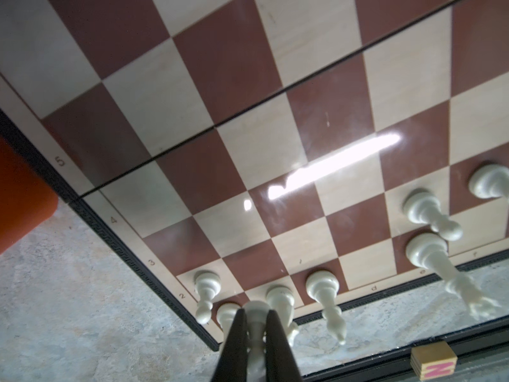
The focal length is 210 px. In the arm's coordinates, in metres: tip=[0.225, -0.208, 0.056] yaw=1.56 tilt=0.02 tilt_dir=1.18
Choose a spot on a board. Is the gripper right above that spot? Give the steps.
Board: pixel (250, 83)
Spot straight below the gripper: (250, 260)
Error right in the picture ≈ 0.000 m
Error up in the picture ≈ 0.087 m
Picture right, in the arm's axes = (cos(yaw), sin(yaw)) = (cos(1.56), sin(1.56)) = (0.011, 1.000)
Picture up, in the arm's axes = (-sin(yaw), cos(yaw)) = (-1.000, 0.011)
Move = error right × picture right + error up × picture up = 0.000 × (0.011, 1.000) + 0.087 × (-1.000, 0.011) = (-0.087, 0.001) m
Target = tip + move = (0.225, -0.208) + (-0.087, 0.001) = (0.138, -0.207) m
Distance to move = √((-0.087)² + 0.001²) = 0.087 m
Lined up (within 0.02 m)? 0.087 ≥ 0.02, so no
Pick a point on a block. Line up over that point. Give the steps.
Block: pixel (434, 365)
Spot straight below the gripper: (250, 260)
Error right in the picture ≈ 0.164 m
Error up in the picture ≈ -0.123 m
Picture right, in the arm's axes = (cos(yaw), sin(yaw)) = (cos(1.56), sin(1.56)) = (0.011, 1.000)
Picture up, in the arm's axes = (-sin(yaw), cos(yaw)) = (-1.000, 0.011)
Move = error right × picture right + error up × picture up = 0.164 × (0.011, 1.000) + (-0.123) × (-1.000, 0.011) = (0.125, 0.163) m
Target = tip + move = (0.225, -0.208) + (0.125, 0.163) = (0.350, -0.045) m
Distance to move = √(0.125² + 0.163²) = 0.205 m
Lined up before moving (within 0.02 m)? 0.205 ≥ 0.02, so no
